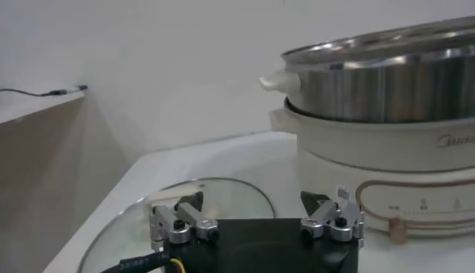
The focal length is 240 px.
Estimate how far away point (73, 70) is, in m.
0.626
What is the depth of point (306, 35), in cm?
60.9
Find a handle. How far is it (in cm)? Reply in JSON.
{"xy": [283, 81], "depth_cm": 31.0}
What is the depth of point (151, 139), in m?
0.696
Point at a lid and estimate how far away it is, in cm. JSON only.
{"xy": [438, 36], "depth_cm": 20.0}
